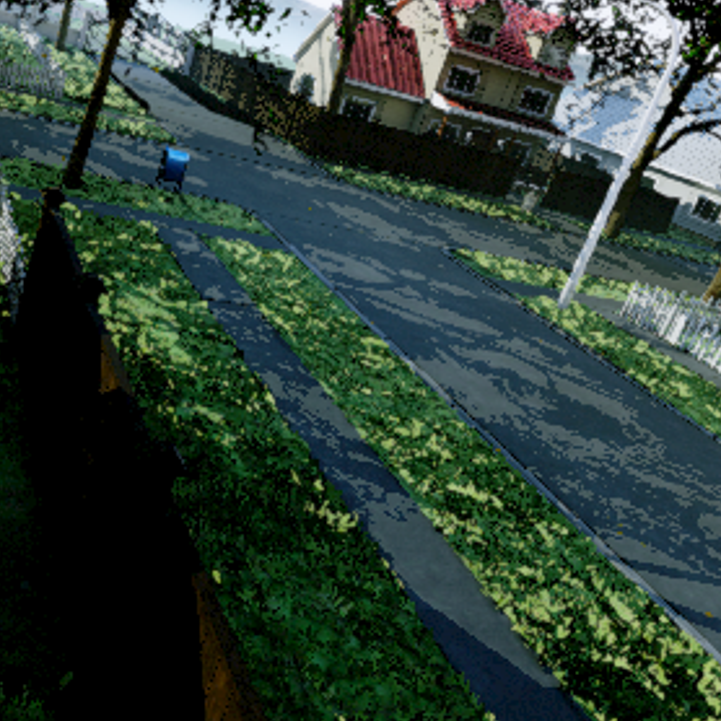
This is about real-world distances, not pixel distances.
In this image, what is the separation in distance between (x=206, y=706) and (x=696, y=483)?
1401cm

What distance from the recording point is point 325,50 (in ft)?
147

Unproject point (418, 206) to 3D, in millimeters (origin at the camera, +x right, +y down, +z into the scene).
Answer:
(2229, -6449, 34833)

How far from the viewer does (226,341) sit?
1465 cm

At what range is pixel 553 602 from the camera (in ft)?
36.9

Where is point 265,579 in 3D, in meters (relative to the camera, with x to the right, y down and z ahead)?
(-1.07, 2.31, 9.16)

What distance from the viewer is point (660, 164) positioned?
55.6 meters

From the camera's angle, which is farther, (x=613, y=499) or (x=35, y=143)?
(x=35, y=143)

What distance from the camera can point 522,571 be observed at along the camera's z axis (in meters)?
11.6

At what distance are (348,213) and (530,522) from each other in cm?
1773

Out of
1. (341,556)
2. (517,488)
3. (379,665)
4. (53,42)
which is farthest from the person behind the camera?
(53,42)

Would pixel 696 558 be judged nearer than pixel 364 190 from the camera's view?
Yes

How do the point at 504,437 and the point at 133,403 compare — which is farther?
the point at 504,437

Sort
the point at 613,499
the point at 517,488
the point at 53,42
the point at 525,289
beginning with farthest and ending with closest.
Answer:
the point at 53,42, the point at 525,289, the point at 613,499, the point at 517,488

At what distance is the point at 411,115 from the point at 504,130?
5619 millimetres

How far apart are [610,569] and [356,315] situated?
8086 millimetres

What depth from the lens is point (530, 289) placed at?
89.1ft

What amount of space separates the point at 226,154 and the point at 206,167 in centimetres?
378

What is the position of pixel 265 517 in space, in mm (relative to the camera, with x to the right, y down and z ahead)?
(-1182, 1837, 10138)

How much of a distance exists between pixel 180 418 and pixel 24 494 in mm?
3056

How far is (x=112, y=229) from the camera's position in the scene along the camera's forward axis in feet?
59.4

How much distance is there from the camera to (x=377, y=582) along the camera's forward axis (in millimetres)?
10076

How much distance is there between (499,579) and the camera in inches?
435
